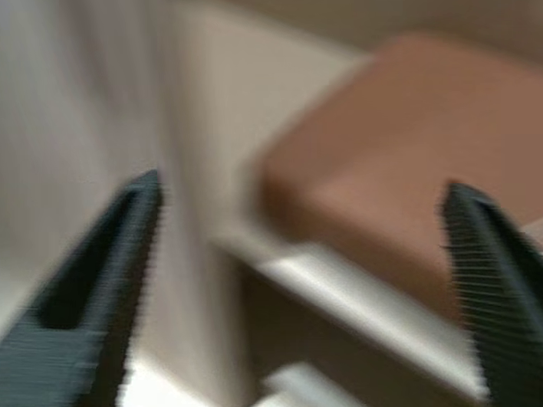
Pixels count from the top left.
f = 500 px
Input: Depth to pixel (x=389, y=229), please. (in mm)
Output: 553 millimeters
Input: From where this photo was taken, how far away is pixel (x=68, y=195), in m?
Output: 0.662 meters
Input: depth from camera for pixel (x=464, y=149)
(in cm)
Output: 63.4 centimeters
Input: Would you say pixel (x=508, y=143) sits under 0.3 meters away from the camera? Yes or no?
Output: no
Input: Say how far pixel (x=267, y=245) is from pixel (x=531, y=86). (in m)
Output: 0.445 meters
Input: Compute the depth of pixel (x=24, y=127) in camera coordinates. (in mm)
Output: 612 millimeters
